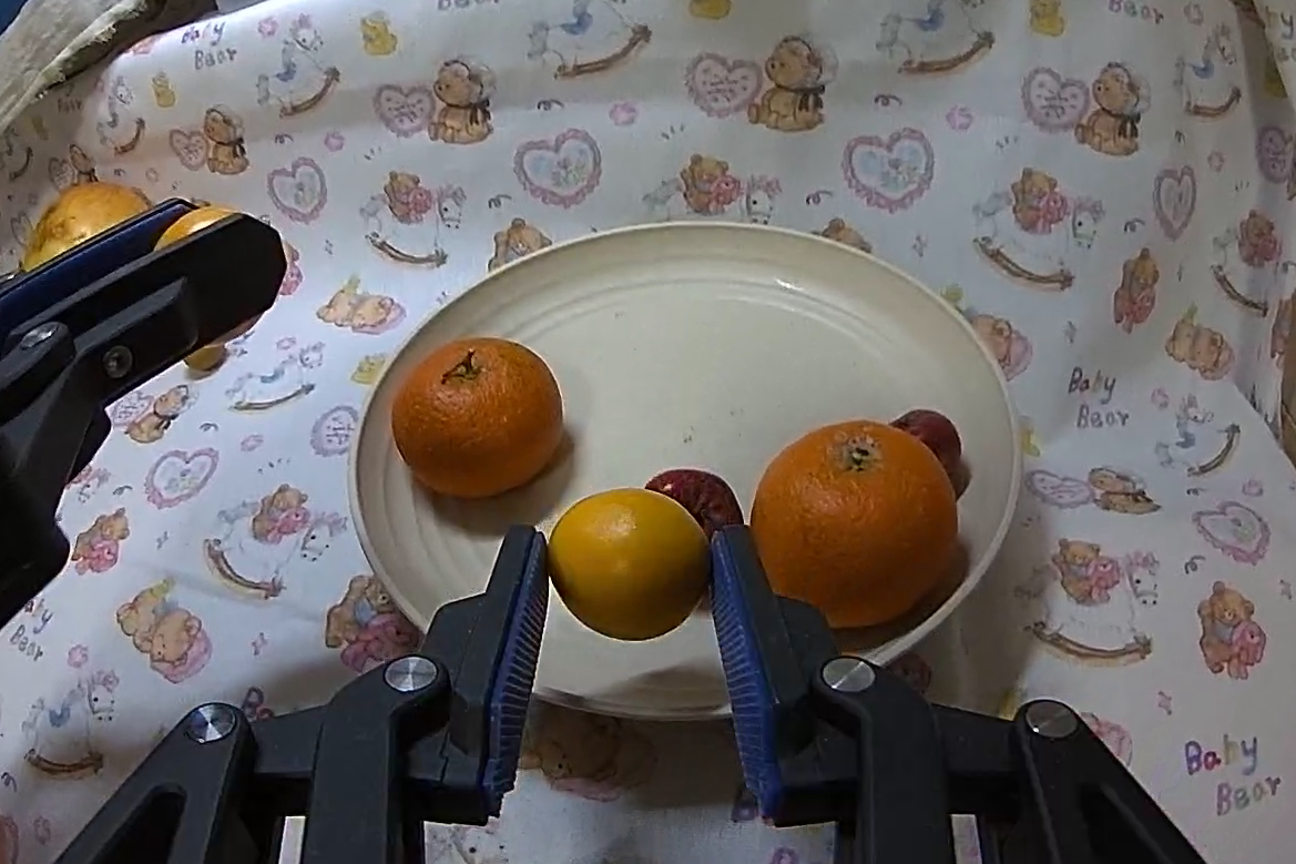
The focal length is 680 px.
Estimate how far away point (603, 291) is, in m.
0.262
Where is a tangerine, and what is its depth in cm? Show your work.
Location: (477, 415)
Opposite edges: (403, 462), (553, 375)
Size in the image = sqrt((553 - 403)^2 + (462 - 375)^2) = 173 px
Actual size: about 5.0 cm
Depth = focal length * actual size / size in the image = 680 * 5.0 / 173 = 19.7 cm
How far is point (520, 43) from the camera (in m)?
0.239
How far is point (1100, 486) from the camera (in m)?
0.202
